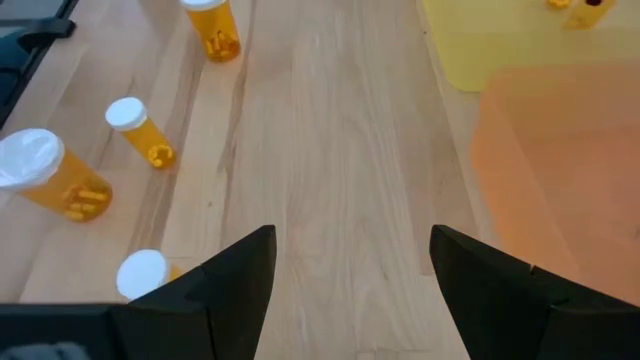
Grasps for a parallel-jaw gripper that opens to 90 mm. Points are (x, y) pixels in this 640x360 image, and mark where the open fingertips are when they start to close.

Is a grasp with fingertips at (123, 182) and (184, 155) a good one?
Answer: No

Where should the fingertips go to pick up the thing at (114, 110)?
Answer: [[118, 155], [172, 120]]

